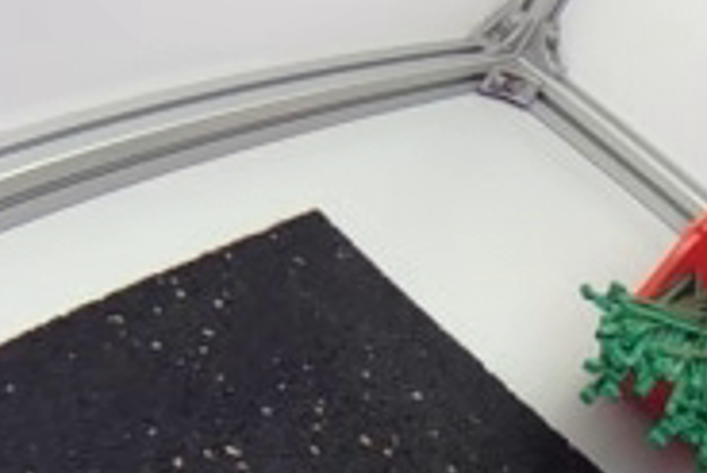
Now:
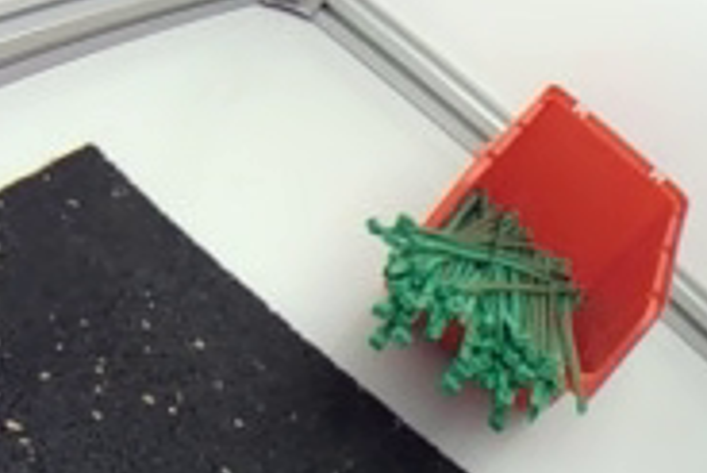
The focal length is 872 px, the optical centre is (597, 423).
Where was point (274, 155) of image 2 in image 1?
[494, 231]
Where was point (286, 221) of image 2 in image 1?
[504, 291]
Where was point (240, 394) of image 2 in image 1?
[454, 443]
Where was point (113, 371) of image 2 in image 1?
[332, 412]
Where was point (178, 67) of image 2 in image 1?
[400, 146]
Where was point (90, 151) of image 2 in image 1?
[315, 216]
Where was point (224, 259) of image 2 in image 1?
[444, 322]
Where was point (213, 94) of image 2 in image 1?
[434, 172]
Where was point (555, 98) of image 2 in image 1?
out of view
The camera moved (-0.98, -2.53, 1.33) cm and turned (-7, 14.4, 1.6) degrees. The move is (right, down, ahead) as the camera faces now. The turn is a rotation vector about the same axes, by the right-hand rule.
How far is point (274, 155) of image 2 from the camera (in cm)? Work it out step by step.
In image 1: (494, 231)
Lens distortion: too large to triangulate
Depth by eye ≈ 56.2 cm
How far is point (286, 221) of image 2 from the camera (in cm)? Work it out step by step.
In image 1: (504, 291)
Lens distortion: too large to triangulate
Depth by eye ≈ 53.0 cm
